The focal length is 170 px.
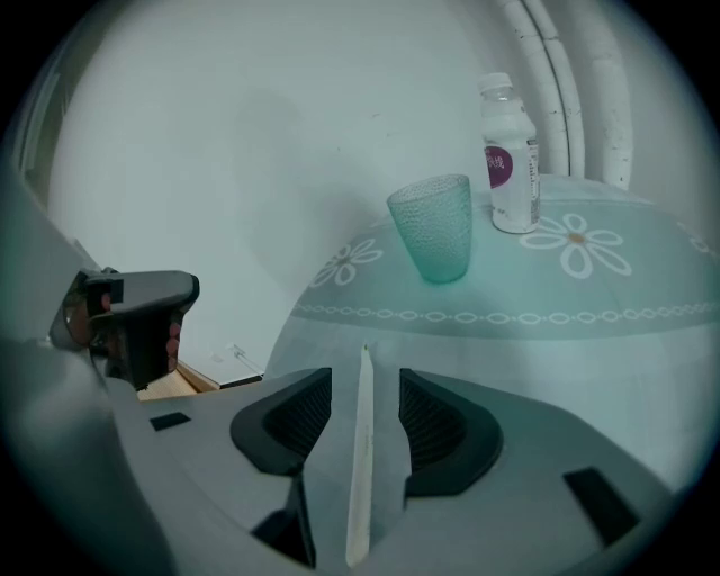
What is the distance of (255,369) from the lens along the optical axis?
101.6 cm

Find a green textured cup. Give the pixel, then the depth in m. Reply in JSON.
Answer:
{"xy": [430, 224], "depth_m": 0.129}

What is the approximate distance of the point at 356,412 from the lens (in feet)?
0.377

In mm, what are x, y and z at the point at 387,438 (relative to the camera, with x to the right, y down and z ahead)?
(18, 103, 92)

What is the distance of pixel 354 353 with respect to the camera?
6.28 inches

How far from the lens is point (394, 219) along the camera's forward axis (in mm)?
154

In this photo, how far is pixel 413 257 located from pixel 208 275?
0.896 m

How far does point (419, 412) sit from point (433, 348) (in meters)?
0.063

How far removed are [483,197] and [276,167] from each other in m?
0.608

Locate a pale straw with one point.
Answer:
[361,450]

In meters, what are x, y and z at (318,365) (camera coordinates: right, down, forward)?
(-0.044, 0.083, 0.167)

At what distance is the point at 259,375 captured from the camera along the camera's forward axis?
3.461 ft

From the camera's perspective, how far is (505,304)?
124 mm

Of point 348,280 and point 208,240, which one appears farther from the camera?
point 208,240

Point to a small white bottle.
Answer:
[512,156]

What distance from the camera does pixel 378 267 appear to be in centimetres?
26.0

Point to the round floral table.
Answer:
(584, 336)

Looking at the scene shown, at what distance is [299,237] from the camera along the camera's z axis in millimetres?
605

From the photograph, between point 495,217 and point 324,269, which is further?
point 324,269

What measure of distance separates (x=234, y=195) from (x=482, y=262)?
73.7 centimetres

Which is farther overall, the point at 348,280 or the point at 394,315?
the point at 348,280
